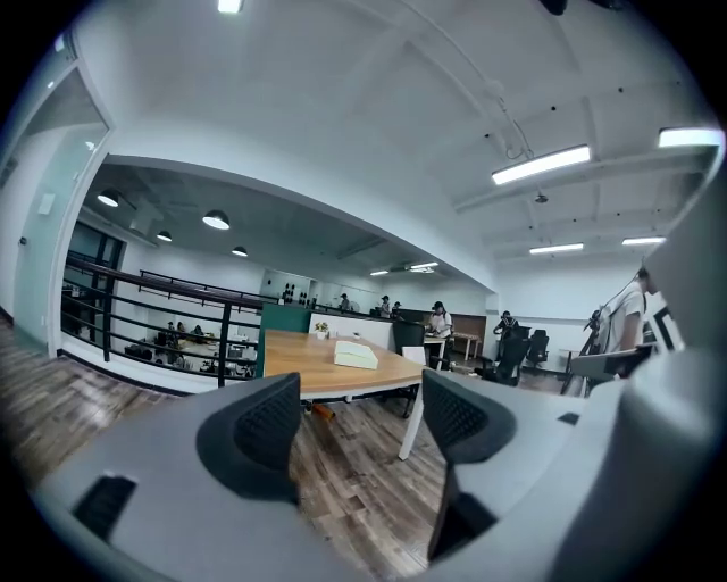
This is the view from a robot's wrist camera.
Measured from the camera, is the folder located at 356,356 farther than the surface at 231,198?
No.

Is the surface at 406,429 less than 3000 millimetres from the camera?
Yes.

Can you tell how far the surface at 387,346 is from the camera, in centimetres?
209.6 centimetres.

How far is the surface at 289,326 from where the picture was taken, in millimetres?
1523 millimetres.

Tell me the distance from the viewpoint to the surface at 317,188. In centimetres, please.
169.5 centimetres.

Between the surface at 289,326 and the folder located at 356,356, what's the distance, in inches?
35.3 inches.

